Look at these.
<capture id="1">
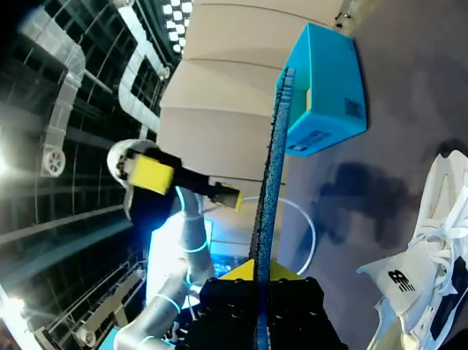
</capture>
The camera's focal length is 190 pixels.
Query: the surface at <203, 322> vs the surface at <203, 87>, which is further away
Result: The surface at <203, 87>
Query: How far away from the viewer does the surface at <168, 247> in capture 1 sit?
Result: 67.0 inches
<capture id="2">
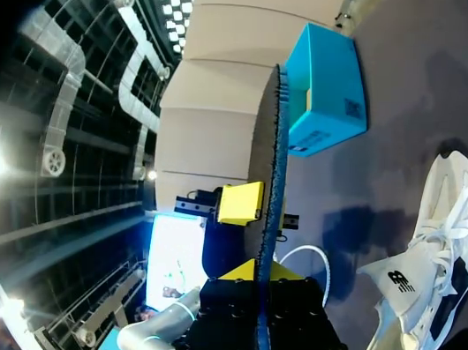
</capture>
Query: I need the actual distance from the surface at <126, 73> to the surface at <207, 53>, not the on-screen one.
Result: 178.2 inches
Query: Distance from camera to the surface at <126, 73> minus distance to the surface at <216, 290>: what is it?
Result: 176.8 inches
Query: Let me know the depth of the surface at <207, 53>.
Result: 75.1 inches
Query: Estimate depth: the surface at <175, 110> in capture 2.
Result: 69.9 inches
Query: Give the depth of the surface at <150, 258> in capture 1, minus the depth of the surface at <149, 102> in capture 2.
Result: -183.9 inches
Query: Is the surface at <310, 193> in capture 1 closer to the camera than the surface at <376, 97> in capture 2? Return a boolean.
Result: False
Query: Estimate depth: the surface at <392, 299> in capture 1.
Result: 2.4 inches
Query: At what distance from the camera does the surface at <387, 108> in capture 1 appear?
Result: 9.7 inches
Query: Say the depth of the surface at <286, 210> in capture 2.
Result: 32.5 inches
